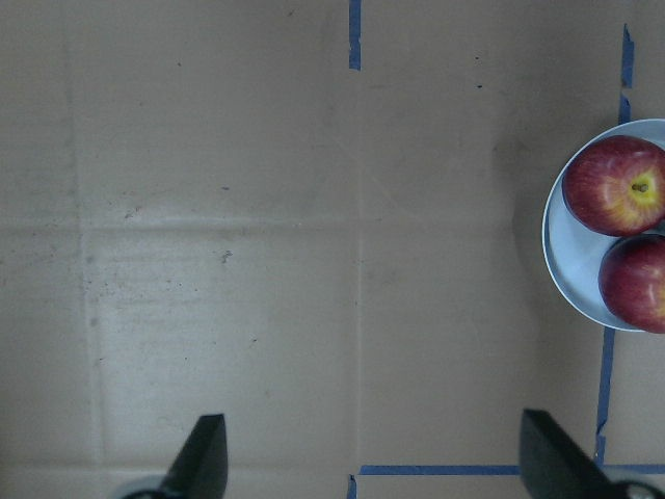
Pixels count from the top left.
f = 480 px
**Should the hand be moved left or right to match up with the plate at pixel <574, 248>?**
Right

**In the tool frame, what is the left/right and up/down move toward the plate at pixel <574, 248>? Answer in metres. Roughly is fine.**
0.20 m right and 0.03 m up

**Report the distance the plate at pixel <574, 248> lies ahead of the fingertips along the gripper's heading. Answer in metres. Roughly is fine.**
Roughly 0.27 m

